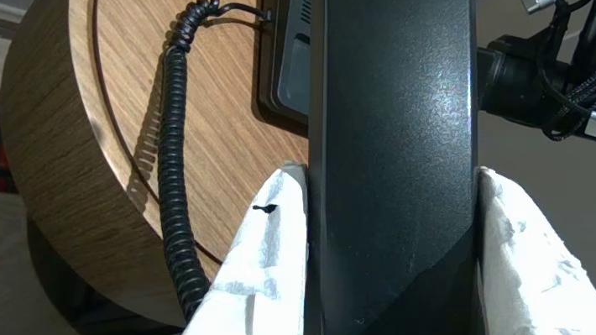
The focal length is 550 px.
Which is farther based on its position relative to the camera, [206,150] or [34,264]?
[34,264]

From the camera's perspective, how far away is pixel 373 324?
0.097 metres

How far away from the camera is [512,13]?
98.7 centimetres

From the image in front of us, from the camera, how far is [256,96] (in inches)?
18.30

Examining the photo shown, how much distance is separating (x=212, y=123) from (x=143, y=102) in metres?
0.057

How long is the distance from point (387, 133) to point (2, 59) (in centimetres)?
100.9

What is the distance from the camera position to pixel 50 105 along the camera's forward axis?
38.7cm

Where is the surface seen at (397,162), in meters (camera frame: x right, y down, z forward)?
(0.019, -0.001, 0.101)

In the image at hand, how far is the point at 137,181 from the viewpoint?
1.192 ft

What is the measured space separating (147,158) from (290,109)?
0.408 ft

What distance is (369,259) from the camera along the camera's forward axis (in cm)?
9.8

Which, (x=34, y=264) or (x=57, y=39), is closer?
(x=57, y=39)

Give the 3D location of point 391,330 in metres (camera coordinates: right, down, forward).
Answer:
(0.018, 0.030, 0.097)

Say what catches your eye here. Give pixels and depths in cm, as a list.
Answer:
- phone handset (393,112): 10.1 cm

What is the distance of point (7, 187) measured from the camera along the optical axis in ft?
2.930

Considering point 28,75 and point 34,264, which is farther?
point 34,264

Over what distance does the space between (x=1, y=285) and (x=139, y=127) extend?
0.618 m

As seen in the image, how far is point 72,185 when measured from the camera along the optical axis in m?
0.395
